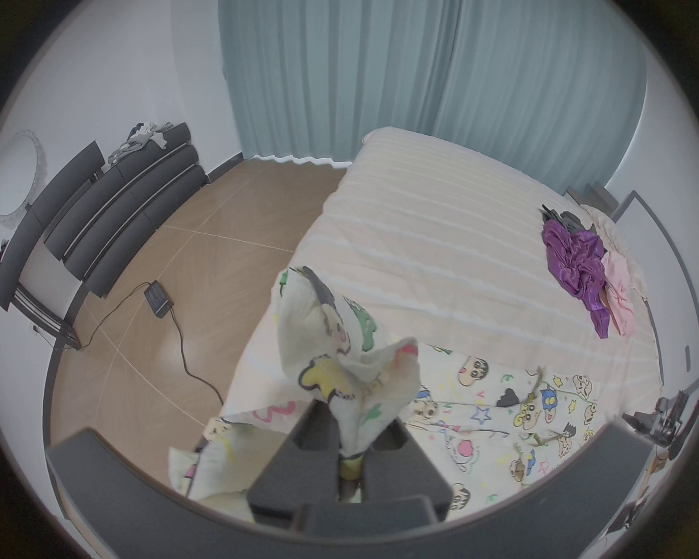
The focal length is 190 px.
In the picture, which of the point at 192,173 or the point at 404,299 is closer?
the point at 404,299

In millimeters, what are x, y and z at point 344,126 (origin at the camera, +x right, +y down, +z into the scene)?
(-28, -1137, 1162)

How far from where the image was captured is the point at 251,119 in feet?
3.873

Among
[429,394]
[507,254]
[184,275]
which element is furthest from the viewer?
[184,275]

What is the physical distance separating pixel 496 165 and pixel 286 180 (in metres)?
1.358

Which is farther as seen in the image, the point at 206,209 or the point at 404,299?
the point at 206,209

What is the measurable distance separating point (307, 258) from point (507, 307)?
36.2 cm

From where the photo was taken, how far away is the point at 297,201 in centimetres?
111.6

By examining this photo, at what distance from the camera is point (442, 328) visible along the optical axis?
0.249 meters

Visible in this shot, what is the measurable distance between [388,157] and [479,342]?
62.9 centimetres

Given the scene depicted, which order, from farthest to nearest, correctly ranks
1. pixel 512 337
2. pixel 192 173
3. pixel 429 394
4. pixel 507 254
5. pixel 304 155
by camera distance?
pixel 304 155
pixel 192 173
pixel 507 254
pixel 512 337
pixel 429 394

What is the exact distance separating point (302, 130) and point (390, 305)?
164.3cm

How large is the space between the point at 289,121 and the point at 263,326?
1.673 meters

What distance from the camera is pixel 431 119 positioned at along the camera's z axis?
961 mm

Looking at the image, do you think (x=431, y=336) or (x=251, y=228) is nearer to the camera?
(x=431, y=336)

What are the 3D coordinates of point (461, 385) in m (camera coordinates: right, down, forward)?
(0.148, 0.137, 0.203)

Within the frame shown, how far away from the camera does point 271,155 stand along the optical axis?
1493 millimetres

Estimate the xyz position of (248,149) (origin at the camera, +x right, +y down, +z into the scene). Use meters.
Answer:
(-0.931, -1.219, 1.419)

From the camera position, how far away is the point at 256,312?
69.3cm

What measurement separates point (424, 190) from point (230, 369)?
2.764ft

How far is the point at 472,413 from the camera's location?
0.594 ft

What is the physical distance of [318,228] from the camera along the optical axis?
361mm

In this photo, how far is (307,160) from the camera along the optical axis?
1481 millimetres
